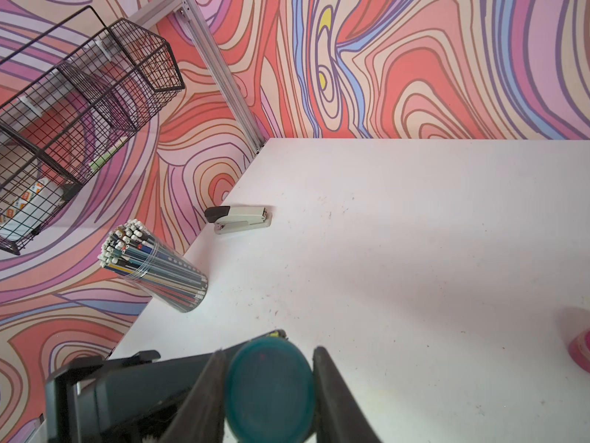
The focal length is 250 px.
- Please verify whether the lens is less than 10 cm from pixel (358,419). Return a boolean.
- True
